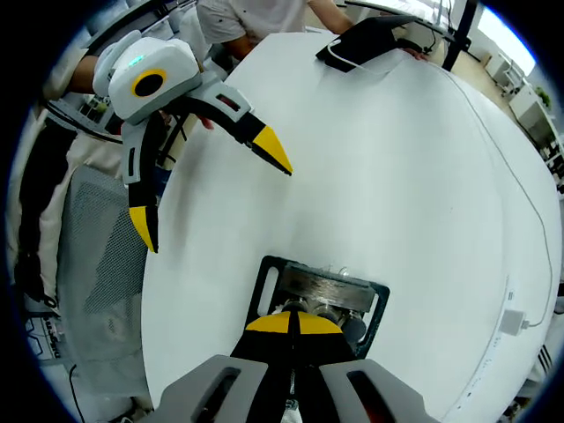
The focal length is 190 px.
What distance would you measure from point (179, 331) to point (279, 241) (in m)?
0.192

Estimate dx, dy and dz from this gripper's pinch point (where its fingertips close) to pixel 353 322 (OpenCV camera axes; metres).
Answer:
(0.040, 0.008, -0.012)

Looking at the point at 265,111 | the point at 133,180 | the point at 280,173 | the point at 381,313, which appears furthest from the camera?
the point at 265,111

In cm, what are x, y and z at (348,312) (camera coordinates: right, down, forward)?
(4.5, 7.1, 13.2)

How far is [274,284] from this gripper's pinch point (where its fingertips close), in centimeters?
6.5

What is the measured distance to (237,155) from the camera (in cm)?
22.2

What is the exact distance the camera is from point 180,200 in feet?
0.735

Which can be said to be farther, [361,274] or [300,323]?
[361,274]

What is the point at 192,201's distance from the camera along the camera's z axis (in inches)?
8.68

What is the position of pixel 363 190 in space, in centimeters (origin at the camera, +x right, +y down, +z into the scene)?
(7.9, -3.6, 19.3)

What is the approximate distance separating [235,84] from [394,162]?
0.291m

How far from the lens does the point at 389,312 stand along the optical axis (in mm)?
166

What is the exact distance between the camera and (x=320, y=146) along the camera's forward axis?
8.22 inches

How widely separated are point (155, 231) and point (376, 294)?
0.231 m

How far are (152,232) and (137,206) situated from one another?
30 mm

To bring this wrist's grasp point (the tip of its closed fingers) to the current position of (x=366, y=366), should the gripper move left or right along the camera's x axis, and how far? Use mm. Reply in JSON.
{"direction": "right", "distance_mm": 23}

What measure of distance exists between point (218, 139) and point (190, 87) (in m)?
0.123

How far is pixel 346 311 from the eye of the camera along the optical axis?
0.134m

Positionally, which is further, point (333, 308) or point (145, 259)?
point (145, 259)

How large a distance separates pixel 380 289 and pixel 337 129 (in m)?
0.192

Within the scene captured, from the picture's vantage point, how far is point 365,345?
0.512 feet

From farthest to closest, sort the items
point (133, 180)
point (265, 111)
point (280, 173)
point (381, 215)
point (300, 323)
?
point (265, 111) → point (280, 173) → point (381, 215) → point (133, 180) → point (300, 323)

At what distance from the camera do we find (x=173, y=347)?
188 millimetres

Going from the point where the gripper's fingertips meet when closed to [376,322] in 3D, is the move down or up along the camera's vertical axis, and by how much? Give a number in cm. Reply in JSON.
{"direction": "down", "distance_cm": 4.2}

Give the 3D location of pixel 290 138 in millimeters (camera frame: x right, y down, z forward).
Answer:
(-1, -106, 216)

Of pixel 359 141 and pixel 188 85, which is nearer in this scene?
pixel 188 85

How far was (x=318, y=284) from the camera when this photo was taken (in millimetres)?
142
